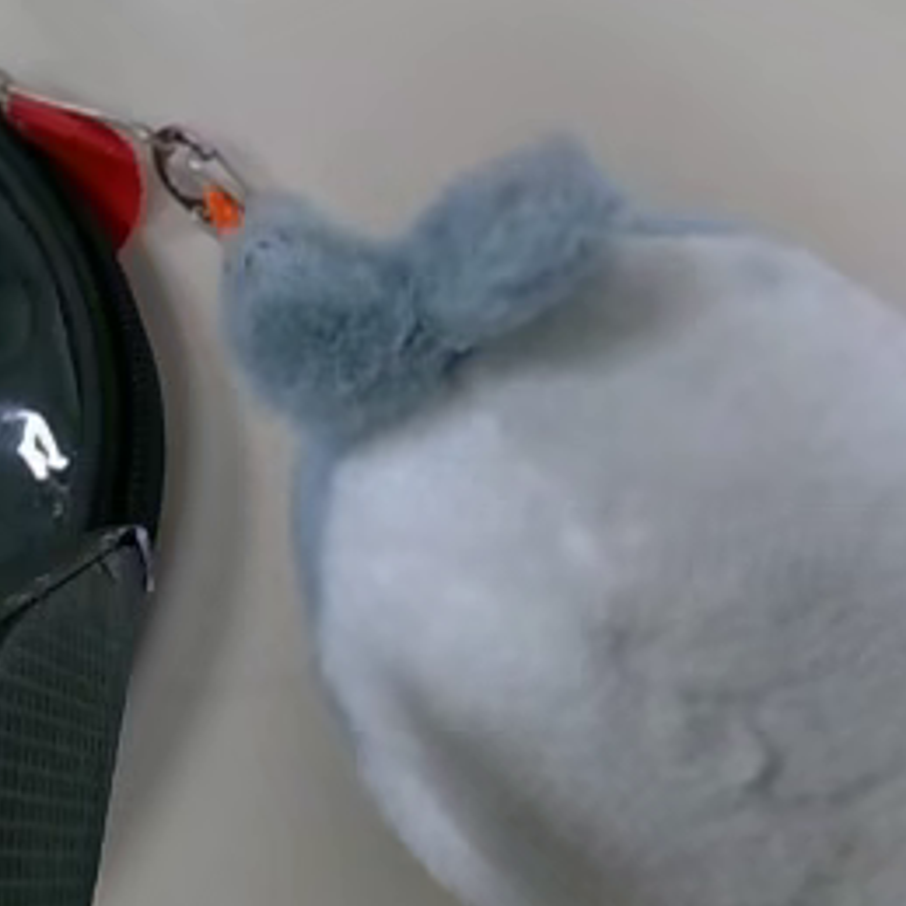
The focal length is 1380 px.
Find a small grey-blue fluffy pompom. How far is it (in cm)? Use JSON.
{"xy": [519, 243], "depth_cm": 12.8}
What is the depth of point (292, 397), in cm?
14.3
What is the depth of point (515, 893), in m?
0.14
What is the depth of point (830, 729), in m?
0.13
